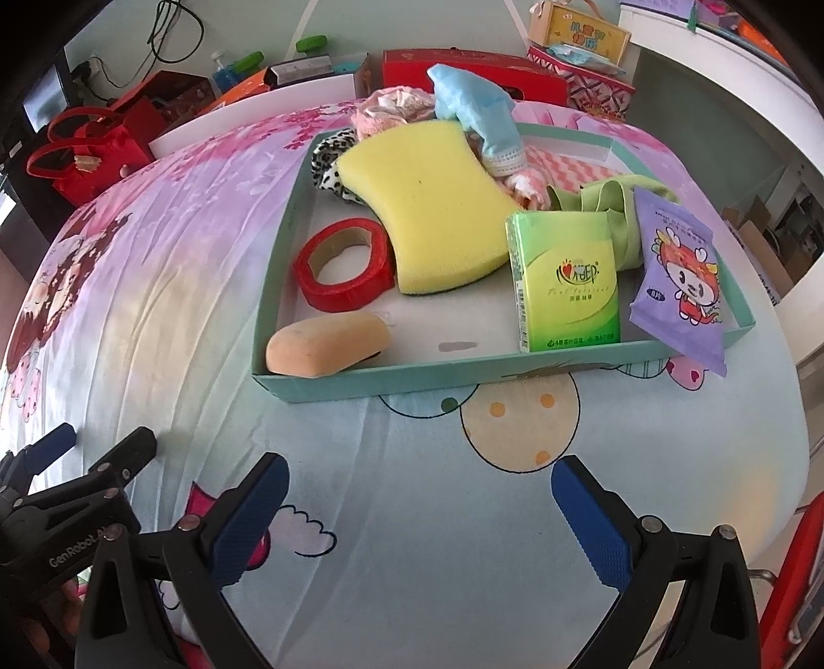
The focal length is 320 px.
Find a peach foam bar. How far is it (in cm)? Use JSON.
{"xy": [329, 344], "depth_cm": 10.7}
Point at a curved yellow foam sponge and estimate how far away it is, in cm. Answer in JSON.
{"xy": [428, 206], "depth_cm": 13.8}
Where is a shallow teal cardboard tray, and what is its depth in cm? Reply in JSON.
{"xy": [360, 383], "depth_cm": 12.5}
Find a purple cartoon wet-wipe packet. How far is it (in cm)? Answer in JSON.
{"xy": [680, 278], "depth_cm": 10.8}
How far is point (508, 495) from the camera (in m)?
0.119
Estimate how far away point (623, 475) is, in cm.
11.8
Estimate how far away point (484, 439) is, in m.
0.130
